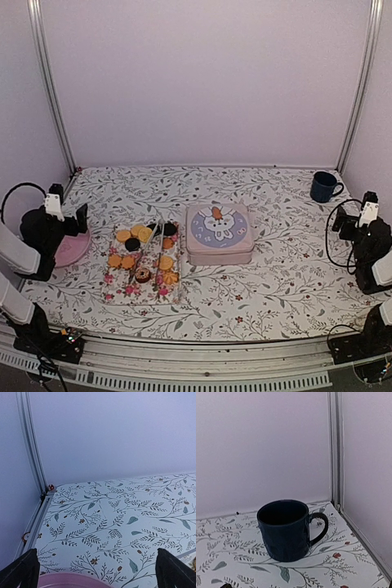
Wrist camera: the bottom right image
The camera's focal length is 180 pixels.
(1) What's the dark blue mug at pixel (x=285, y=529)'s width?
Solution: About 114 mm across.
